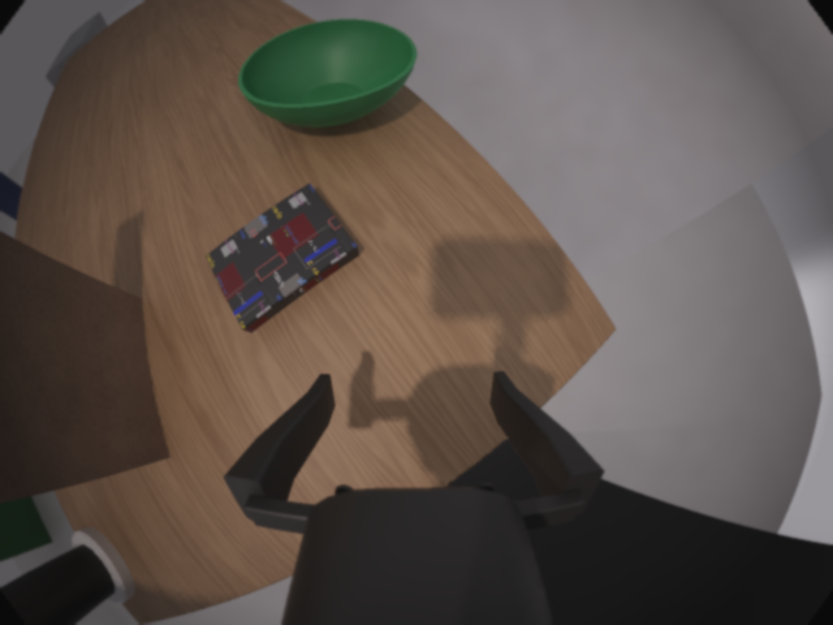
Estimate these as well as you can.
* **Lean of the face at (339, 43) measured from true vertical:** 31°
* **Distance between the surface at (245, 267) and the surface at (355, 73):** 23cm
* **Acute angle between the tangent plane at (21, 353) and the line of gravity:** 0°
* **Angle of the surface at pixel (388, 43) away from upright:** 22°
